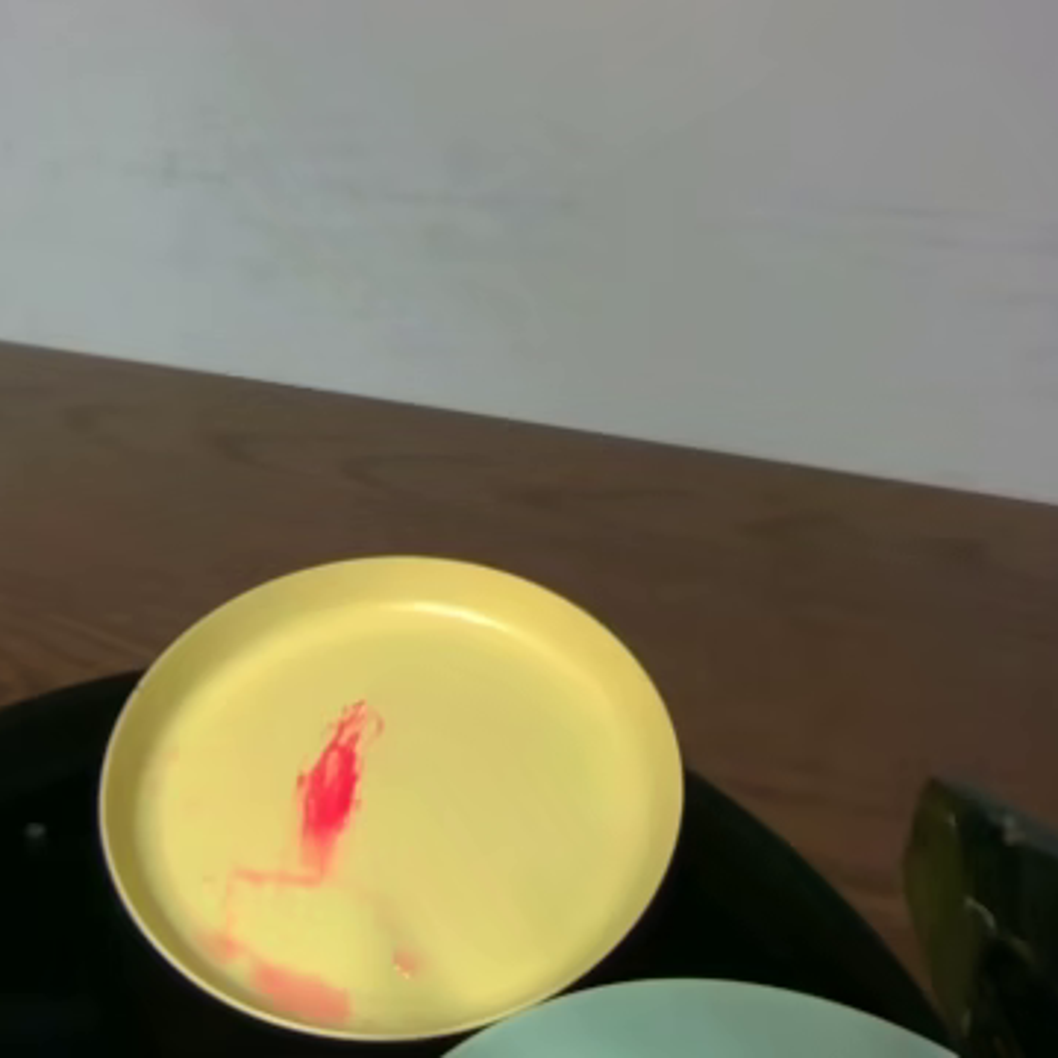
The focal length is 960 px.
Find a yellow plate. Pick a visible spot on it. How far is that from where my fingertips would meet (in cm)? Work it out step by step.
Where the fingertips would meet: pixel (403, 875), depth: about 9.5 cm
Yellow plate: pixel (392, 774), depth: about 32.0 cm
Ahead = object depth - fingertip depth = 32.0 - 9.5 = 22.5 cm
Right of the fingertips: about -0.4 cm
Down from the fingertips: about 4.9 cm
Total distance = sqrt(ahead^2 + right^2 + down^2) = sqrt(22.5^2 + (-0.4)^2 + 4.9^2) = 23.0 cm
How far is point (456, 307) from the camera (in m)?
0.612
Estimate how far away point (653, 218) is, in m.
0.548
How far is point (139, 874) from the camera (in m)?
0.283
